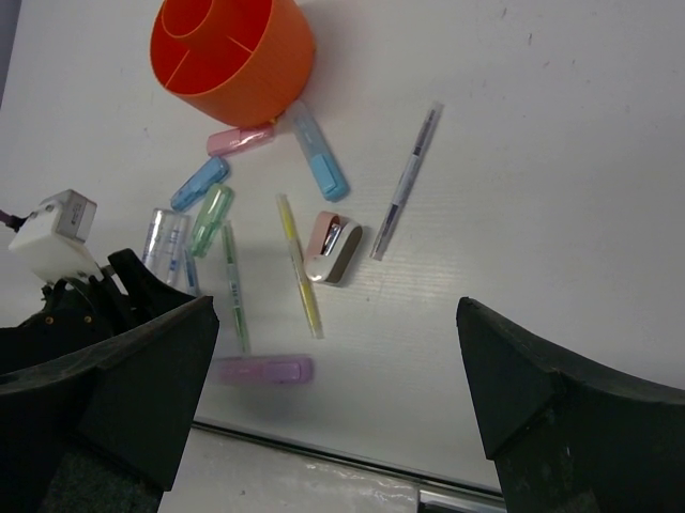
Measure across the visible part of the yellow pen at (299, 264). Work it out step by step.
True size ≈ 15.2 cm
Edge pixels: (281, 193), (318, 338)
Size in the image = sqrt((318 - 281)^2 + (338 - 193)^2) = 150 px
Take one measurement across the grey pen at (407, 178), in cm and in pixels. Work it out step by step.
True size ≈ 15.3 cm
Edge pixels: (375, 259), (439, 102)
Size in the image = sqrt((439 - 375)^2 + (259 - 102)^2) = 170 px
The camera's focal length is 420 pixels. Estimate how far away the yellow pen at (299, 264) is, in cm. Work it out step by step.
Depth = focal length * true size / size in the image = 420 * 15.2 / 150 = 42.6 cm
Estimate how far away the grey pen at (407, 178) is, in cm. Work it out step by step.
Depth = focal length * true size / size in the image = 420 * 15.3 / 170 = 37.8 cm
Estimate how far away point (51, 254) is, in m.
0.307
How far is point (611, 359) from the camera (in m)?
0.299
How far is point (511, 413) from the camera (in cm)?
9.8
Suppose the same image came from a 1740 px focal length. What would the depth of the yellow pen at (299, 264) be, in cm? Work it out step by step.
Depth = focal length * true size / size in the image = 1740 * 15.2 / 150 = 176.3 cm
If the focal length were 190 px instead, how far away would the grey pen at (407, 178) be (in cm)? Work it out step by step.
Depth = focal length * true size / size in the image = 190 * 15.3 / 170 = 17.1 cm
